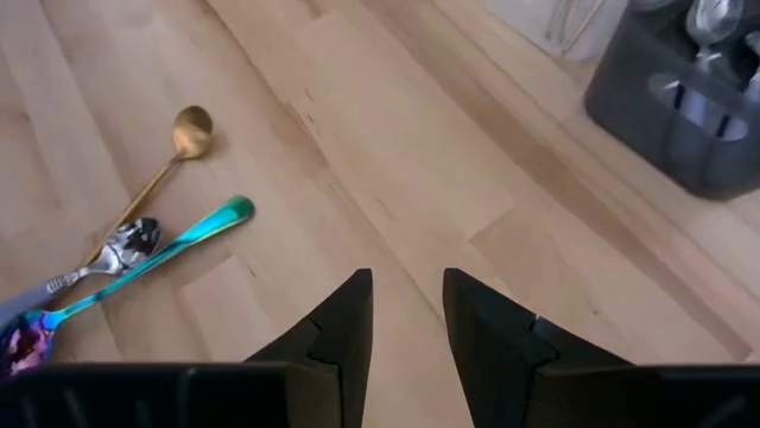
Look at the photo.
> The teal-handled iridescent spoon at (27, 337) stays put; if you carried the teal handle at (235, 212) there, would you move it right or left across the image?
left
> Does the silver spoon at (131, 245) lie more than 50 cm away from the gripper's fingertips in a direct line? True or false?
false
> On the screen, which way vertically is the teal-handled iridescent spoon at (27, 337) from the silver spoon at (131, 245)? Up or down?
down
